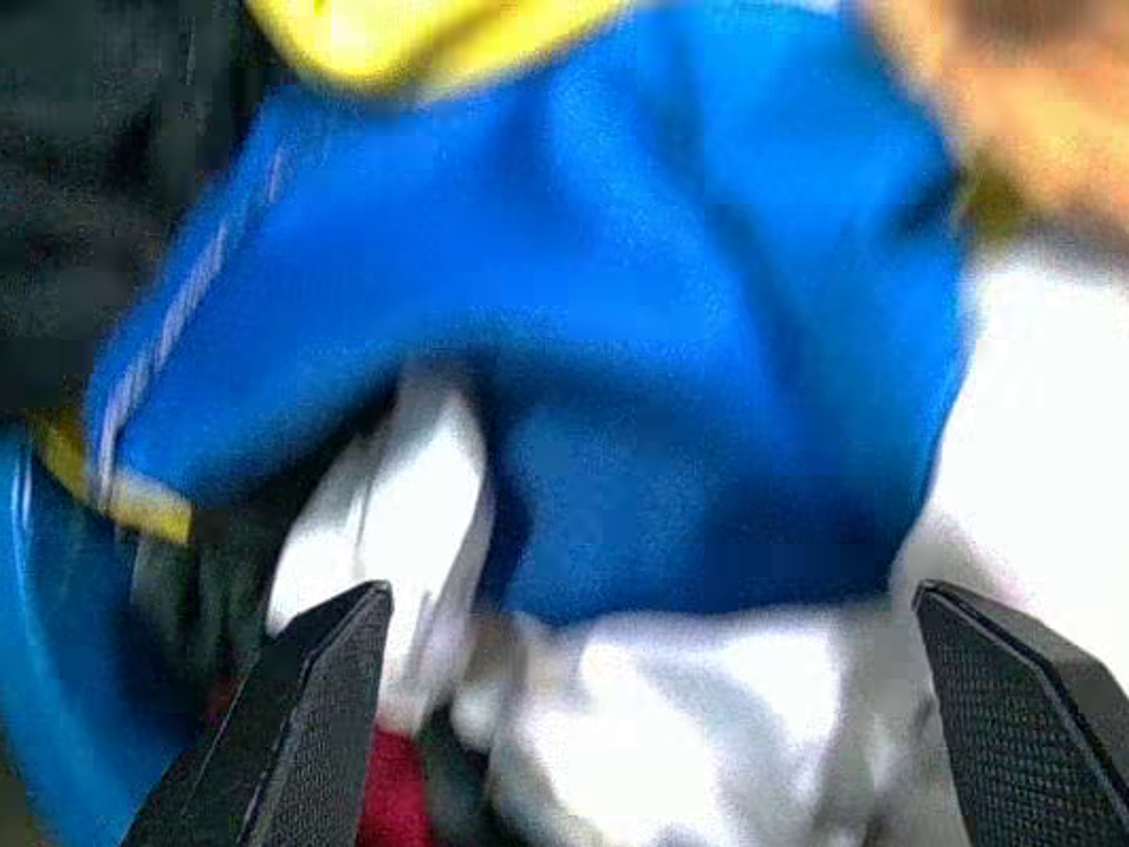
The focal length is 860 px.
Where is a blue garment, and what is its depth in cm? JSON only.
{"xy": [675, 243], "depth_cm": 13.0}
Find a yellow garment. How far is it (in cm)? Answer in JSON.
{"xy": [395, 47], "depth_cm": 16.1}
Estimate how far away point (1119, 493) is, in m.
0.119
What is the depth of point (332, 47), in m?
0.160
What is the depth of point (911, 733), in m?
0.132
